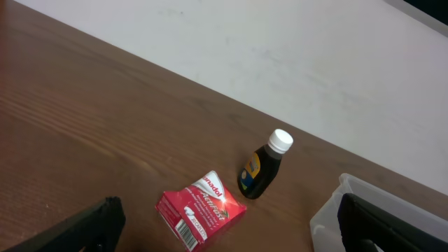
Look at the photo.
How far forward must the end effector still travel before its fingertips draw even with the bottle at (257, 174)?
About 192 mm, forward only.
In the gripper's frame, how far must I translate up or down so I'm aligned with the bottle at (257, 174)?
The gripper should go 133 mm down.
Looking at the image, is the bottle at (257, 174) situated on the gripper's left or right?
My answer: right.
